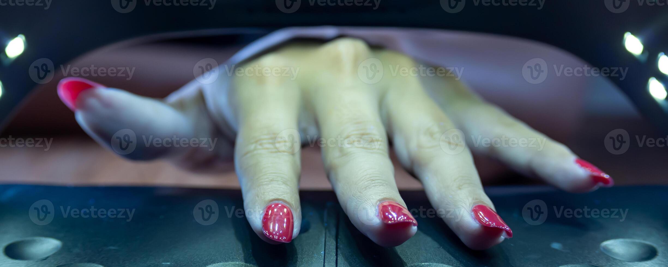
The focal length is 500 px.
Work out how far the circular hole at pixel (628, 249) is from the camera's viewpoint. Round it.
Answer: Its depth is about 14 cm.
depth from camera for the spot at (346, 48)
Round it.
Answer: Approximately 19 cm.
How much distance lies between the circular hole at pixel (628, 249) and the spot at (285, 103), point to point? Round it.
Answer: I get 11 cm.
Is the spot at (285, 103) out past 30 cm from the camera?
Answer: No
